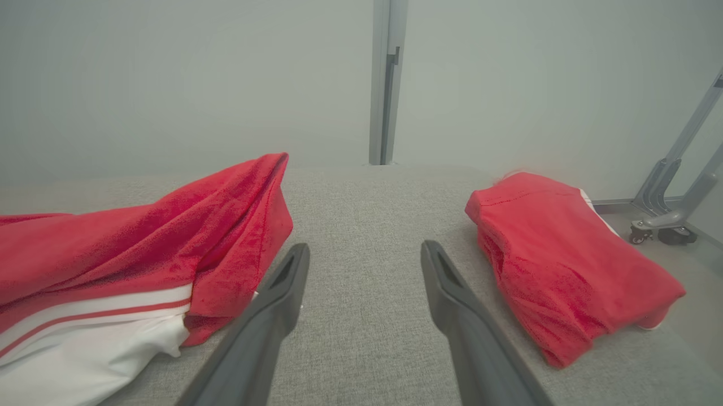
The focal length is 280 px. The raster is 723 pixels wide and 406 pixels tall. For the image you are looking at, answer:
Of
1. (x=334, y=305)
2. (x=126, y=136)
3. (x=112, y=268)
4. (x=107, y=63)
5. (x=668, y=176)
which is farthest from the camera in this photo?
(x=668, y=176)

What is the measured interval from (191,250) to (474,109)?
0.705 m

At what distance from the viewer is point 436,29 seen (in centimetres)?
56.8

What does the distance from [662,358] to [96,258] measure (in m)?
0.348

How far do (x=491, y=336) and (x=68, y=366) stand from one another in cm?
21.8

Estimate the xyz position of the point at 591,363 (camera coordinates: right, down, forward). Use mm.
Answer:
(144, 85, 170)

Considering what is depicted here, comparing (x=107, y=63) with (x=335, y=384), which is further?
(x=107, y=63)

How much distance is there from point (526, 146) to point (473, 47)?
31.3 cm

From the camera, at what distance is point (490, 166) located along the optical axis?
77.9cm

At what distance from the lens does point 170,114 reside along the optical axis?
593 mm

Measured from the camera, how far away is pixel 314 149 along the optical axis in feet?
2.243

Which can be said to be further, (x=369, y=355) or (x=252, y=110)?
(x=252, y=110)

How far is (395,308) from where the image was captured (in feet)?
0.659

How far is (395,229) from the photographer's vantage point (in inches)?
10.94

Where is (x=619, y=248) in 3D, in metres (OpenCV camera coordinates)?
(0.171, 0.014, 0.180)

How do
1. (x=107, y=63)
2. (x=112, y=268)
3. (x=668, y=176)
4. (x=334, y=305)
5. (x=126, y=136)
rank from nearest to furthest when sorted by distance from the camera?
1. (x=112, y=268)
2. (x=334, y=305)
3. (x=107, y=63)
4. (x=126, y=136)
5. (x=668, y=176)

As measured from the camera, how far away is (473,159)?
758mm

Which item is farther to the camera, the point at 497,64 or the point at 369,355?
the point at 497,64

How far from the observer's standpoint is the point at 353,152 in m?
0.703

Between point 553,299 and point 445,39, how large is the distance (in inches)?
24.04

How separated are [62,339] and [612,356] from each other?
1.107 ft

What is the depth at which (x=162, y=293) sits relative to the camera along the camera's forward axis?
15.8 cm

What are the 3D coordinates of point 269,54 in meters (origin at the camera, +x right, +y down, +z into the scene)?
(-0.183, -0.347, 0.556)
